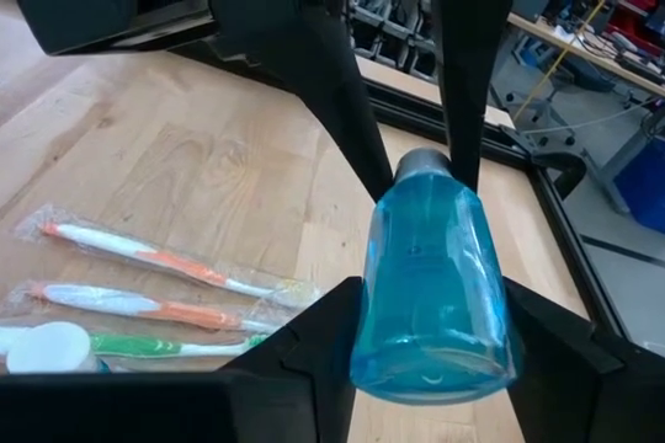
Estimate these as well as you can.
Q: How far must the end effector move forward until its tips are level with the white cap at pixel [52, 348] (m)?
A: About 0.017 m, forward only.
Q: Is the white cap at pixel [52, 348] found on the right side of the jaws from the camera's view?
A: nope
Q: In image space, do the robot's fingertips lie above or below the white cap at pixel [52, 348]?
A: In the photo, the robot's fingertips are above the white cap at pixel [52, 348].
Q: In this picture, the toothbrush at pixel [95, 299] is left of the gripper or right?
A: The answer is left.
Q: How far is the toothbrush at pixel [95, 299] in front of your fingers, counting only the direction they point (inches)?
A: 4.2 in forward.
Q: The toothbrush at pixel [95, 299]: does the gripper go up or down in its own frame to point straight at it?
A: The gripper should go down.
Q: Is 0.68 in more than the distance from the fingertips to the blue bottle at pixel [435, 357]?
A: nope
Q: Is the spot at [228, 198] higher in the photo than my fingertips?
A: Yep.
